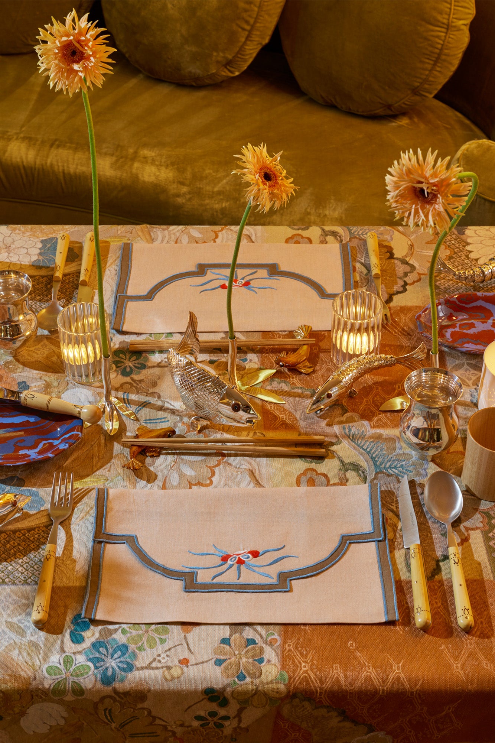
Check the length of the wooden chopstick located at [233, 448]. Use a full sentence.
In the real world, the longest dimension of the wooden chopstick located at [233, 448] is about 0.26m.
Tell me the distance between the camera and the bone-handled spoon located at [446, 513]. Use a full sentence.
Along the camera's viewing axis, the bone-handled spoon located at [446, 513] is 1.26m out.
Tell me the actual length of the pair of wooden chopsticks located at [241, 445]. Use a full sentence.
At full length, the pair of wooden chopsticks located at [241, 445] measures close to 0.25m.
